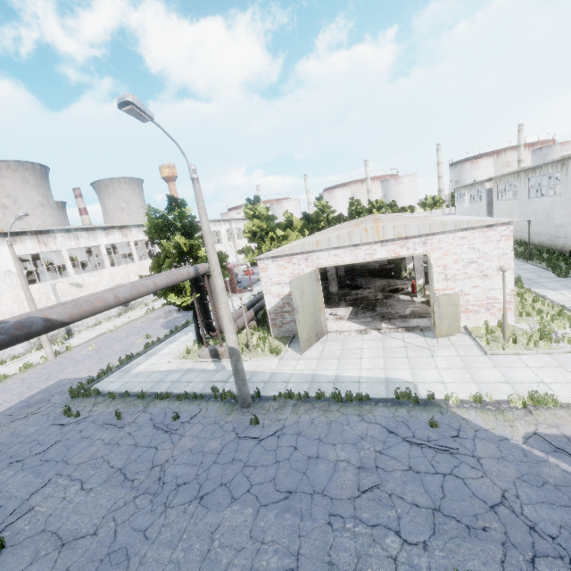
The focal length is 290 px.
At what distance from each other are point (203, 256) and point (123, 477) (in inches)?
429

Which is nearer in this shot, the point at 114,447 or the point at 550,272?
the point at 114,447

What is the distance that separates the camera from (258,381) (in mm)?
12828

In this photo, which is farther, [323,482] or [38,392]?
[38,392]

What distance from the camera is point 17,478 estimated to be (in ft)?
30.9

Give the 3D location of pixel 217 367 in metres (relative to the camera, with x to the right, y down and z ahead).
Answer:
(-3.58, 4.29, 14.99)

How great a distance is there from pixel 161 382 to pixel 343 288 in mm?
17092

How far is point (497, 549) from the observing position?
17.4 ft

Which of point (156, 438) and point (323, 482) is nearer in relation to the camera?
point (323, 482)

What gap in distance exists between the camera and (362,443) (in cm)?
833

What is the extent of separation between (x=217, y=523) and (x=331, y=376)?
674 centimetres

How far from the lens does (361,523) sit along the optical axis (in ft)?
20.4

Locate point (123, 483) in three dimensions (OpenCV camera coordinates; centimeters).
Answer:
(-480, 586, 846)

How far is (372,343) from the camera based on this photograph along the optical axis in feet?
47.5

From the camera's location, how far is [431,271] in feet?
40.5

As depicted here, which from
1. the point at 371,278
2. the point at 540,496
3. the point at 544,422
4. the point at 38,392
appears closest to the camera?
the point at 540,496

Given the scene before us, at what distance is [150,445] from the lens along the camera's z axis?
389 inches

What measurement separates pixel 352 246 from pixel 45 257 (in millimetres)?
47552

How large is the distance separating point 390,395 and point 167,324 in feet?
67.3

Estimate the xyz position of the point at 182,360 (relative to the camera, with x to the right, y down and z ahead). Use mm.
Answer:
(-5899, 4316, 16344)

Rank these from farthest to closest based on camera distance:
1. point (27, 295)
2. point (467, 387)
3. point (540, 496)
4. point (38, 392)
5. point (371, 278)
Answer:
1. point (371, 278)
2. point (27, 295)
3. point (38, 392)
4. point (467, 387)
5. point (540, 496)

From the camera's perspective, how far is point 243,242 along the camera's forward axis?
6372 cm

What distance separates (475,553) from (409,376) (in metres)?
6.23
